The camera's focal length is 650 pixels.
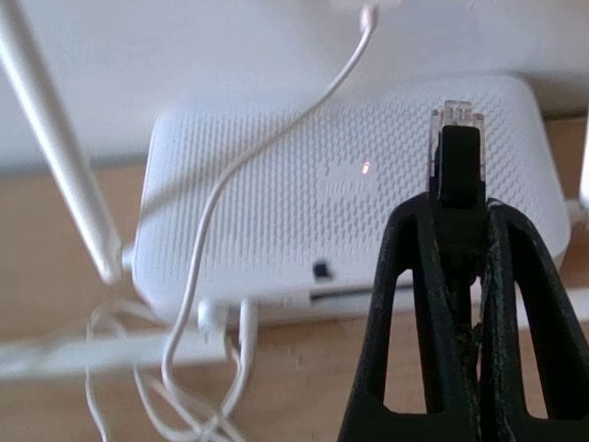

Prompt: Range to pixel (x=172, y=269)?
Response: 300mm, roughly.

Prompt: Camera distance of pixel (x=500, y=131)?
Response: That's 309mm.

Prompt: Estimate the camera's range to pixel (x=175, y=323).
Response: About 290mm from the camera.

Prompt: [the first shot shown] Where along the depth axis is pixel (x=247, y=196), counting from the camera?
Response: Estimated at 315mm.

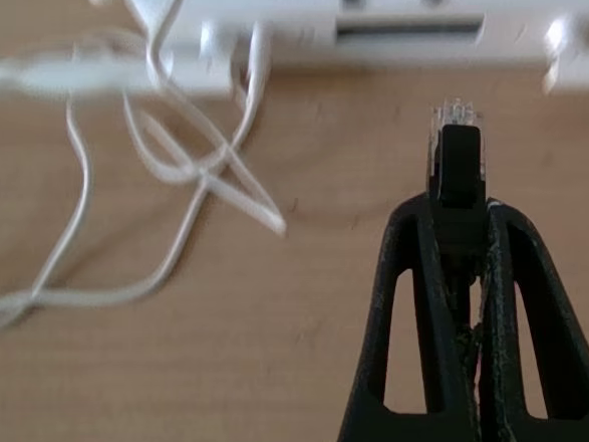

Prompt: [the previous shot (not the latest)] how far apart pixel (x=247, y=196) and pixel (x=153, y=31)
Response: Estimated: 100mm.

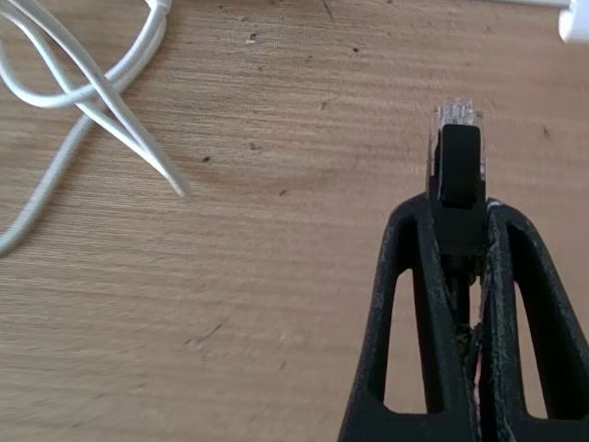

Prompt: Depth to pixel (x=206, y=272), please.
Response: 175mm.

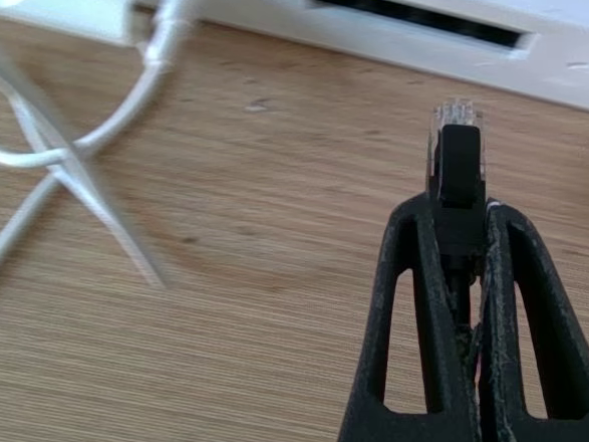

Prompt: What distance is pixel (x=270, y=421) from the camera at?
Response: Its depth is about 148mm.

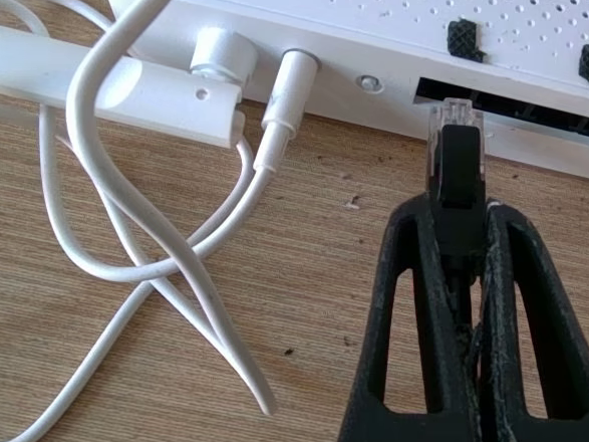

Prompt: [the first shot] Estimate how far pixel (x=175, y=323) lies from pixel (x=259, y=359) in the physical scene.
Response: I get 42mm.

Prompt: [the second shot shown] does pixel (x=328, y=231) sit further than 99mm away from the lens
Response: Yes.

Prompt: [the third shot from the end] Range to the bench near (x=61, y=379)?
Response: It's 172mm away.

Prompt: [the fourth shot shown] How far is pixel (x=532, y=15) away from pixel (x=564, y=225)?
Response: Straight line: 56mm.

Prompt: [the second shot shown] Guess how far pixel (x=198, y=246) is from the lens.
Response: It's roughly 244mm from the lens.

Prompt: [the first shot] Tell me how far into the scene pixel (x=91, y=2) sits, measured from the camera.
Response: Around 333mm.

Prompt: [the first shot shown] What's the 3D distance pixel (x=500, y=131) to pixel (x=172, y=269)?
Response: ~167mm

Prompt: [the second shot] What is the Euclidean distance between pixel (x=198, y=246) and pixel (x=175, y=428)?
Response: Around 64mm, point to point.

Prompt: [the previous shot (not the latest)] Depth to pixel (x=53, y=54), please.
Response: It's about 179mm away.

